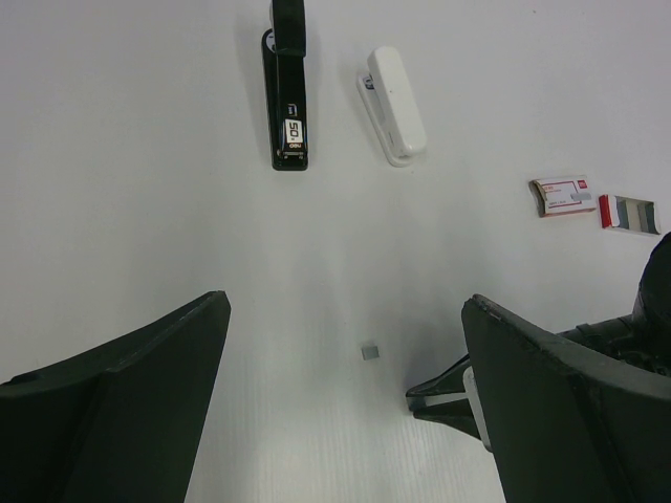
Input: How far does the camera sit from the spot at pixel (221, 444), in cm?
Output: around 30.3 centimetres
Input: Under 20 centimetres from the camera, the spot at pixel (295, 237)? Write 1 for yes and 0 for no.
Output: 0
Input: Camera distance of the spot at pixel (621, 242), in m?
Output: around 0.441 metres
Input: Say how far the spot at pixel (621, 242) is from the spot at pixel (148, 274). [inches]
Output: around 18.6 inches
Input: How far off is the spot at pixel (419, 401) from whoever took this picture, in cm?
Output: around 34.0 centimetres
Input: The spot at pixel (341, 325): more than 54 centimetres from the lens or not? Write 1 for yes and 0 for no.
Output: 0
